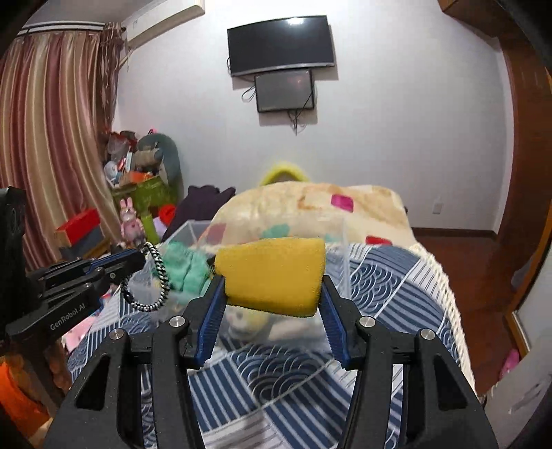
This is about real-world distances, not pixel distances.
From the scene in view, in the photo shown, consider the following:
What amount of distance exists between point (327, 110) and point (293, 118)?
0.832ft

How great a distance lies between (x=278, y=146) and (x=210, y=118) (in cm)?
59.0

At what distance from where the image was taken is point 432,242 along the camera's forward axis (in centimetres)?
141.2

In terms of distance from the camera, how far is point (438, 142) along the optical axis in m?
1.13

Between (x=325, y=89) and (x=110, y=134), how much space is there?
1.92 metres

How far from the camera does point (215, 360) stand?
0.20 m

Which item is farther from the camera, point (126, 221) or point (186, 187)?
point (186, 187)

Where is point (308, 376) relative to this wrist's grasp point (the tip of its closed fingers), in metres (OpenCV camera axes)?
(0.037, 0.105, 0.037)

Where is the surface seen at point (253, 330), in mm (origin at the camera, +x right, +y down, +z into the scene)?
(-16, 100, 195)

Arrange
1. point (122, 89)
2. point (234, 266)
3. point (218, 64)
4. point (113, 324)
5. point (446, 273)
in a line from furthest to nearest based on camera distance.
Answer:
point (122, 89), point (218, 64), point (446, 273), point (113, 324), point (234, 266)

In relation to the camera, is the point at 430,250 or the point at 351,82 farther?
the point at 430,250

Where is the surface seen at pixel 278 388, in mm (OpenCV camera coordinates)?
(8, 150, 160)

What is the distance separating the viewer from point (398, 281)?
225 mm

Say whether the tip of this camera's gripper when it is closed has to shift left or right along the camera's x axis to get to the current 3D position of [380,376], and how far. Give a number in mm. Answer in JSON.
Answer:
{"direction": "right", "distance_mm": 32}

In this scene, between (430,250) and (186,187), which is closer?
(430,250)

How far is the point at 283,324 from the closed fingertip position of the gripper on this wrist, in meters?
0.07

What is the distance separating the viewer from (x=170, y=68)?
4.255 feet

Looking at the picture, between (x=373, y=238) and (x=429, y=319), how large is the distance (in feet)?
1.35

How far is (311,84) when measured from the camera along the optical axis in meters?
1.15

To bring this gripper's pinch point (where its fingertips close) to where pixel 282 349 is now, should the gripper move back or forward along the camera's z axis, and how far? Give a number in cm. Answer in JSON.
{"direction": "forward", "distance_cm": 7.1}

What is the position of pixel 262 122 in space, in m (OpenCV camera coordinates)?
(-0.052, -0.778, 1.420)

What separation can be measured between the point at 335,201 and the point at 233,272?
69.1 cm

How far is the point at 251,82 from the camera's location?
4.206 ft

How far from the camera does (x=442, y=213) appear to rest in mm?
1369

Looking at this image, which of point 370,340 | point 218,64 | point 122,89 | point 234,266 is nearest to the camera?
point 370,340

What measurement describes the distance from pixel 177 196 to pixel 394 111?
1.91m

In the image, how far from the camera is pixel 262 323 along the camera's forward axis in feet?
0.61
